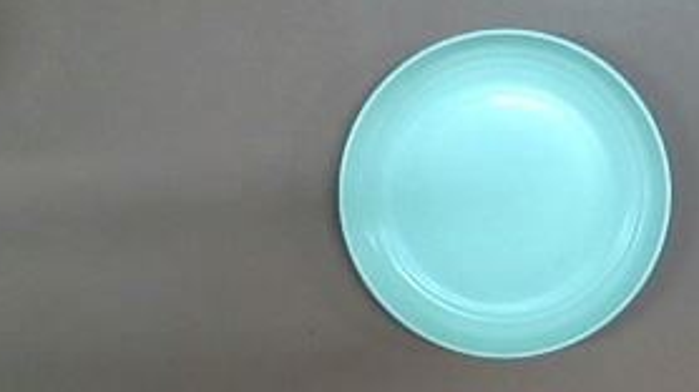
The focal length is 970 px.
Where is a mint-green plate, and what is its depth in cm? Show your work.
Location: (501, 182)
Edge pixels: (340, 194), (670, 194)
Apparent size = 670 - 340 = 330 px
Actual size ~ 19.9 cm
Distance = focal length * actual size / apparent size = 970 * 19.9 / 330 = 58.5 cm
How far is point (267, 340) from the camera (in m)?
0.63
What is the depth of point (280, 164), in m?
0.60
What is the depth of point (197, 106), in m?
0.59
